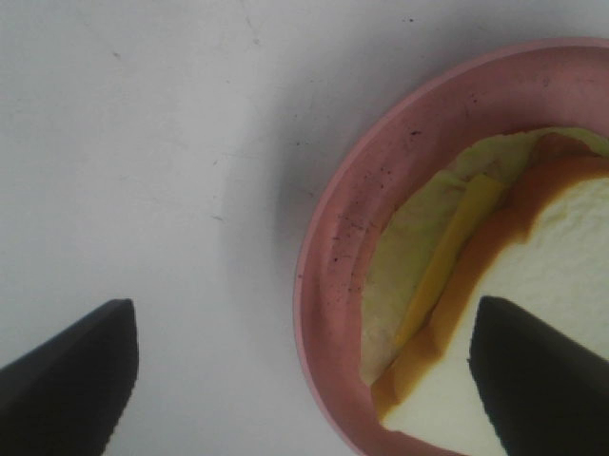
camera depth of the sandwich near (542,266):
0.175 m
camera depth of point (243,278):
0.225 m
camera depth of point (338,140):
0.212 m
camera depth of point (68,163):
0.211 m
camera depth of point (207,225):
0.219 m
